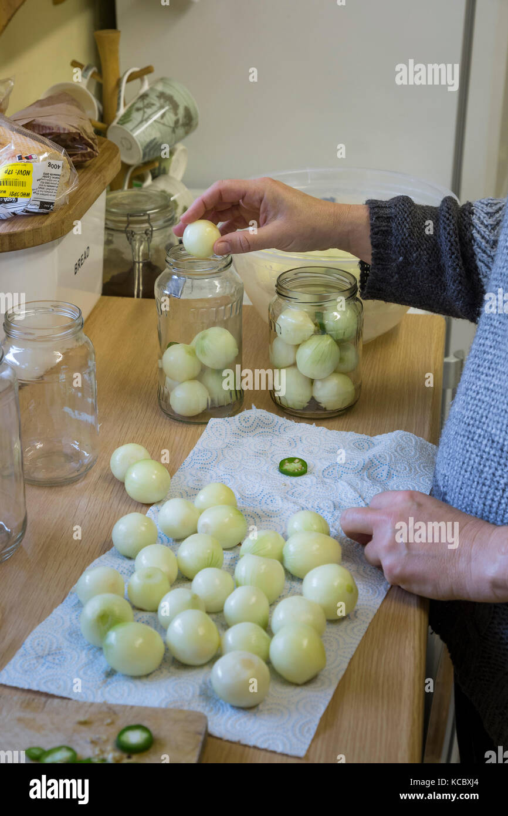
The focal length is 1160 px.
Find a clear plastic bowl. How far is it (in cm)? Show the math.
Pixel: (343, 194)
Edges: (252, 303), (410, 175)
Apparent span = √((410 - 252)² + (303 - 175)²) = 203 px
Real span ≈ 23.3 cm
Distance = focal length × real span / apparent span = 1160 × 23.3 / 203 = 133.1 cm
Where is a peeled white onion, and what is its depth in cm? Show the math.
Pixel: (298, 653)
Edges: (288, 623), (305, 682)
Apparent span = √((305 - 288)² + (682 - 623)²) = 61 px
Real span ≈ 4.7 cm
Distance = focal length × real span / apparent span = 1160 × 4.7 / 61 = 89.4 cm
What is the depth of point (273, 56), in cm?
172.2
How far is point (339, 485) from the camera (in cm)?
107.8
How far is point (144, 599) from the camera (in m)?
0.94
